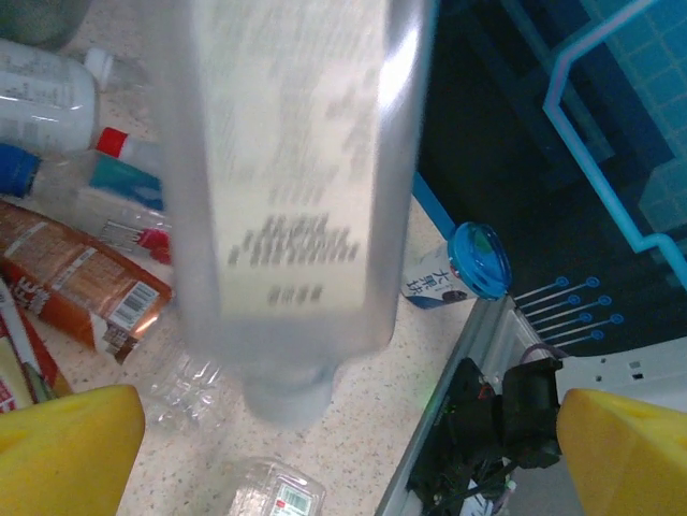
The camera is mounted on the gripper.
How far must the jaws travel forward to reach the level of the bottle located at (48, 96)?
about 8.2 inches

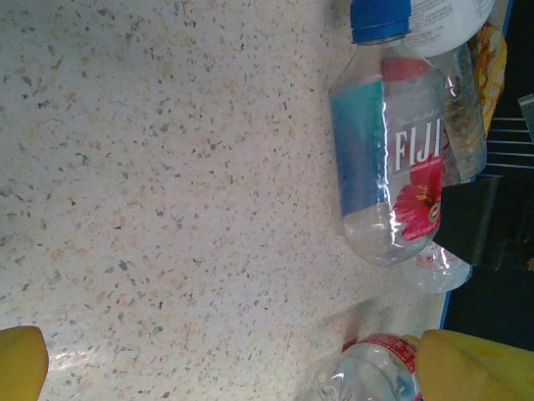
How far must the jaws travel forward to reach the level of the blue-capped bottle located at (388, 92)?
about 5.8 inches

